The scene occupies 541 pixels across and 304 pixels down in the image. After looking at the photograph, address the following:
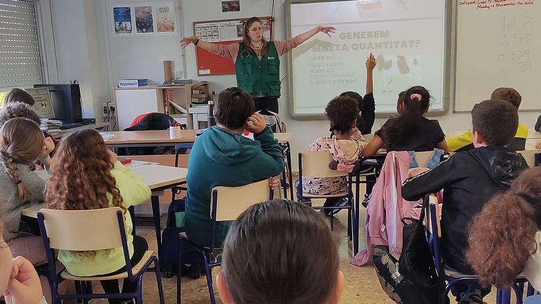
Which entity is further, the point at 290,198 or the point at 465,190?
the point at 290,198

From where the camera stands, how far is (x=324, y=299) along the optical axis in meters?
0.71

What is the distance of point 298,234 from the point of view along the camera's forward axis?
0.69m

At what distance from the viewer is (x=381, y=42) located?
498cm

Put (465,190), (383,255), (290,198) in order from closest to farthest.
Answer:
1. (465,190)
2. (383,255)
3. (290,198)

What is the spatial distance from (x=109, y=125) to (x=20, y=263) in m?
4.62

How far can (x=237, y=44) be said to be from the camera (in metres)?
4.72

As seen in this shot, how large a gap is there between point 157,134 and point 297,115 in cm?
188

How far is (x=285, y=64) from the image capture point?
16.9ft

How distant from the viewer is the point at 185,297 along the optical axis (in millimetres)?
2607

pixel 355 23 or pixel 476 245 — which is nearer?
pixel 476 245

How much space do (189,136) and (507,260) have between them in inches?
108

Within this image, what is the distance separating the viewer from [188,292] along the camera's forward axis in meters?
2.67

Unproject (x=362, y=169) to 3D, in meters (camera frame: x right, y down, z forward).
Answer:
(0.66, 0.13, 3.29)

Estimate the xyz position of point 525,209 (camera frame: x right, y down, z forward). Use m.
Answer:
(0.75, 0.17, 1.35)

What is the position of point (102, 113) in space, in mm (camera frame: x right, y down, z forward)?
(-2045, -465, 5586)

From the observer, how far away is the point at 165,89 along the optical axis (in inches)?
203

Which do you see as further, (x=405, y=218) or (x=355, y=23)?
(x=355, y=23)

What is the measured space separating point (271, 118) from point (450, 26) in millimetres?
2230

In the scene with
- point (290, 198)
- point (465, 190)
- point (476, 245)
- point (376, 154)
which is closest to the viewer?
point (476, 245)

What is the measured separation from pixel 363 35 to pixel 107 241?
13.0 feet

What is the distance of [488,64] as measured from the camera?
4855 millimetres

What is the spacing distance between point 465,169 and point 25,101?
299 cm
